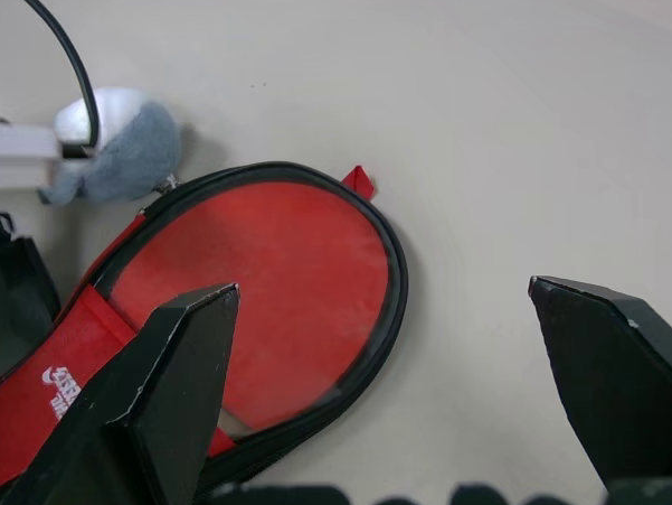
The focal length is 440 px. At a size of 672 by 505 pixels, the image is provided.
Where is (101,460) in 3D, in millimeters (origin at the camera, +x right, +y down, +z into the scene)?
(-30, 27, 56)

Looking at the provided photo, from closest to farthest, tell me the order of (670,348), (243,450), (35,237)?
(670,348) → (243,450) → (35,237)

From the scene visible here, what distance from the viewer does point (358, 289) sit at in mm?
262

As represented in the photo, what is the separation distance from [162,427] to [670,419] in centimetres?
7.2

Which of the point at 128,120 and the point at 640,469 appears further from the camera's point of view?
the point at 128,120

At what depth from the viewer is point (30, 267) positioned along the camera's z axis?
264 millimetres

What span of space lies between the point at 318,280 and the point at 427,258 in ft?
0.237

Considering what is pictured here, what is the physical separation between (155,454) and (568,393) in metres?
0.075

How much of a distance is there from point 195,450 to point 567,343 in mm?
73

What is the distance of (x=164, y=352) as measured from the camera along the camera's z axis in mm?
67

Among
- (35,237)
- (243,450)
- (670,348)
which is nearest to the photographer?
(670,348)

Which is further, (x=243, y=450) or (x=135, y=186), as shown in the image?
(x=135, y=186)

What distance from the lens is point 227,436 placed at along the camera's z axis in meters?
0.215

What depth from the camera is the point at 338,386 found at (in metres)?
0.232

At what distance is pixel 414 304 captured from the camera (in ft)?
0.875

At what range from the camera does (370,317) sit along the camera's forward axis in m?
0.252

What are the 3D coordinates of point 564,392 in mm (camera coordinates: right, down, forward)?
(46, 28, 89)

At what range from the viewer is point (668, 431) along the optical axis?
62mm

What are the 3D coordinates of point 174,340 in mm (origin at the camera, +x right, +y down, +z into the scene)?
(-25, 14, 70)

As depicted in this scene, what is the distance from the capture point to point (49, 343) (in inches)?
9.80

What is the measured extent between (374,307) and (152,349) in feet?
0.638

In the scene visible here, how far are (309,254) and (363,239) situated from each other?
1.41 inches

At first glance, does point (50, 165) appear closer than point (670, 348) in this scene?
No
